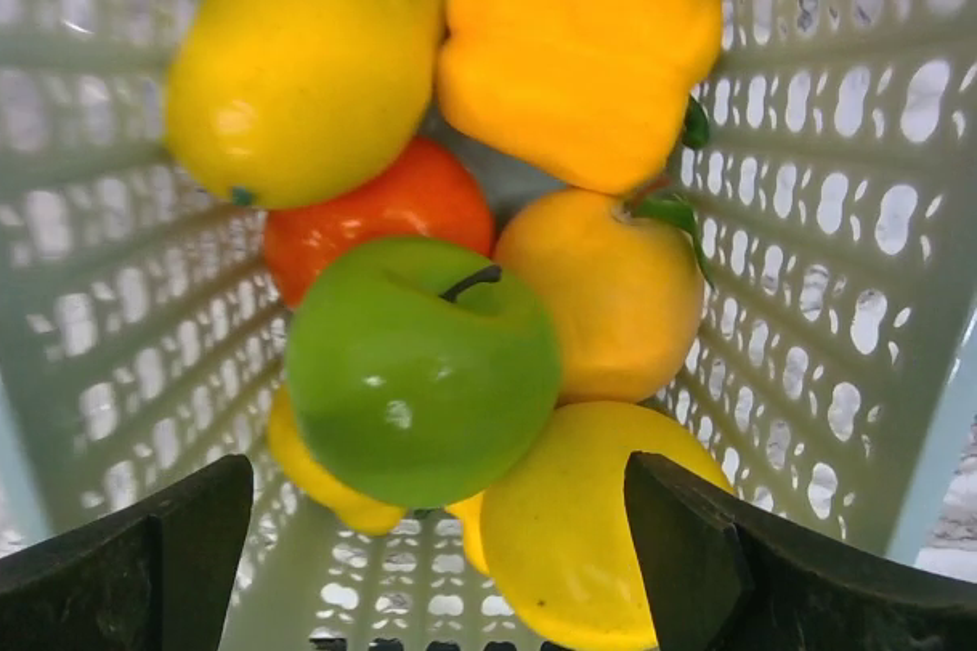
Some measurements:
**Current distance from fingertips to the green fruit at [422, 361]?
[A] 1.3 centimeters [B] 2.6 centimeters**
B

